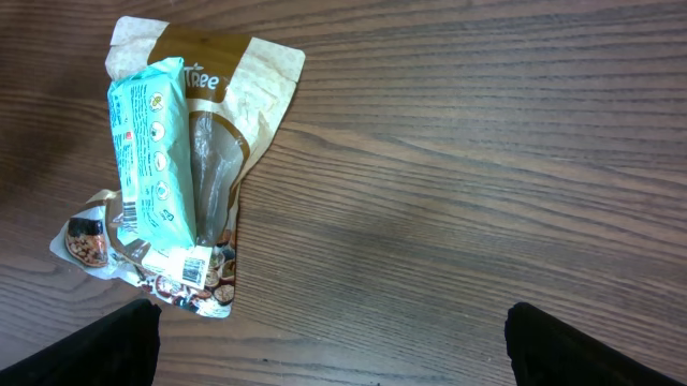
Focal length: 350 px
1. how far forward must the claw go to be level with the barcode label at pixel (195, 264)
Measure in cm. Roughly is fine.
14 cm from the fingertips.
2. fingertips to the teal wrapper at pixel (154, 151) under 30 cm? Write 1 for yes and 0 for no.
1
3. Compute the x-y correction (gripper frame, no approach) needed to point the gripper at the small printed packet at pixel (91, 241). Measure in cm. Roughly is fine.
To center the small printed packet at pixel (91, 241) on the tool axis, the gripper moves 20 cm left and 8 cm down.
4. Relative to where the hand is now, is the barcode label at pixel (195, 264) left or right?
Pretty sure it's left.
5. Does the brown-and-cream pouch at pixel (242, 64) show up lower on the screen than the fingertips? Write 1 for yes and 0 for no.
0.
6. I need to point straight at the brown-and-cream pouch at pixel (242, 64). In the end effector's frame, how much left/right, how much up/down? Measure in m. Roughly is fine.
The in-plane displacement from the gripper axis to the brown-and-cream pouch at pixel (242, 64) amounts to 0.07 m left and 0.05 m up.
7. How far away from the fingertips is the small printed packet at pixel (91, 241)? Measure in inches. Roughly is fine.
The small printed packet at pixel (91, 241) is 11 in away.
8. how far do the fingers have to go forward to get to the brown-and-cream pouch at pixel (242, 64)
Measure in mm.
I'd say 198 mm.
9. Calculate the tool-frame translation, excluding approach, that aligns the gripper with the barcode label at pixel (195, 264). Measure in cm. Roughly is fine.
In the tool frame, pointing the fingers straight at the barcode label at pixel (195, 264) calls for a shift of 11 cm left and 9 cm down.
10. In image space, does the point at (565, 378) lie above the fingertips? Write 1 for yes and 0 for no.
0.
